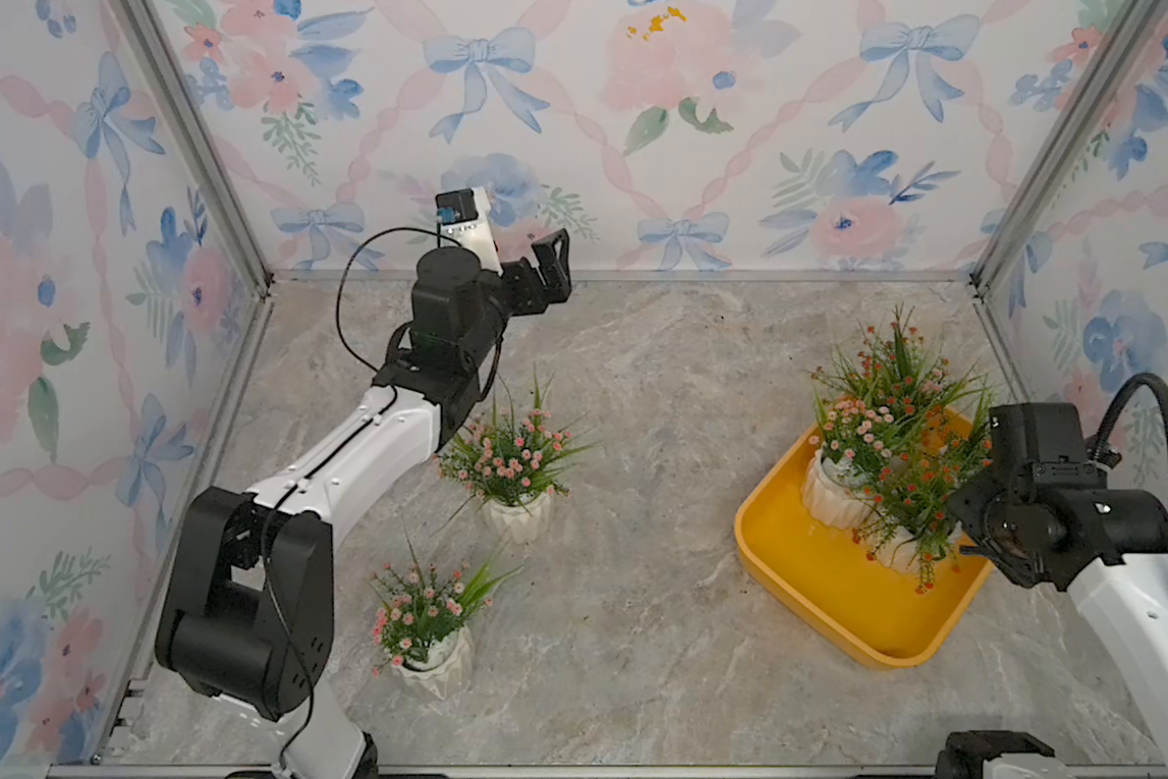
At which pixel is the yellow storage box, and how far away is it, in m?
(850, 594), 0.824 m
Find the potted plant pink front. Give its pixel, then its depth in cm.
(416, 603), 74.6 cm
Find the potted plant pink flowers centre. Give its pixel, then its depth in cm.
(508, 460), 84.1 cm
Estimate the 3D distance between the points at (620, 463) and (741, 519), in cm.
19.3
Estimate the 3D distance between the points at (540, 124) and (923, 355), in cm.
58.7
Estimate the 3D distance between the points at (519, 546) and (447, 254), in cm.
41.6
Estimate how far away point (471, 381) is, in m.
0.69
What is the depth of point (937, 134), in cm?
106.8
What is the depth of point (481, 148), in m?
1.08
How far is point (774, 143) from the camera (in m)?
1.08
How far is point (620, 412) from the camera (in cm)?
106.8
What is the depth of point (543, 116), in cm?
104.4
